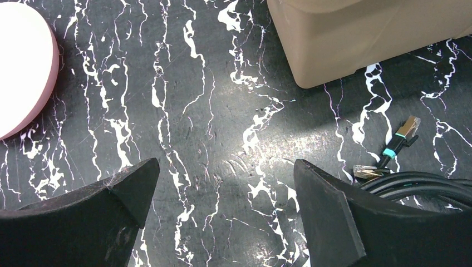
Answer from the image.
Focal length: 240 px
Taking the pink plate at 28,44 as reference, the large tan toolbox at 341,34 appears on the right side in the photo.
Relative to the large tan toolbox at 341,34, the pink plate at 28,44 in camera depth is farther.
